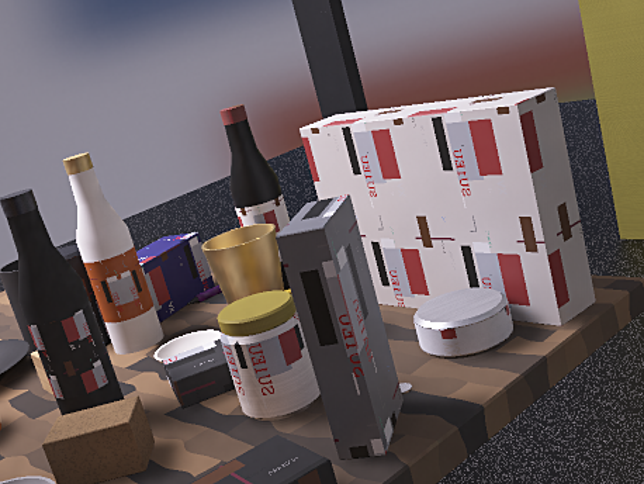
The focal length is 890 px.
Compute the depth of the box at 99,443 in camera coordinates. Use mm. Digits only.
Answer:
715
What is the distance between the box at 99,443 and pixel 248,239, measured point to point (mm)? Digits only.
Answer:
389
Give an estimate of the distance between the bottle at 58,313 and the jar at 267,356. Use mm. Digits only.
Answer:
206
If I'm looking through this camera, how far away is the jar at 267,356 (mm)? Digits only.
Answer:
730
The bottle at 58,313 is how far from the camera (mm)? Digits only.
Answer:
796
